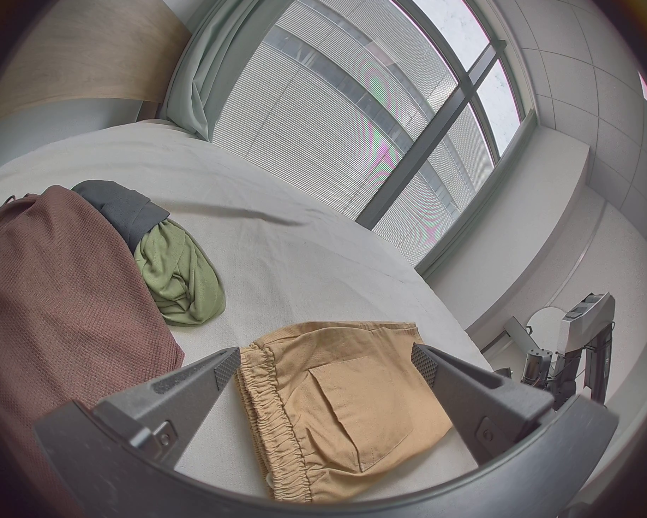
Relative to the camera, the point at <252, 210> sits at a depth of 44.4 centimetres.
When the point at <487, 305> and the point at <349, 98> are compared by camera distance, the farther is the point at <487, 305>.
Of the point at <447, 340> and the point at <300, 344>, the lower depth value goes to the point at <300, 344>.
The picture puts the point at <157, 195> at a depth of 25.2 centimetres.
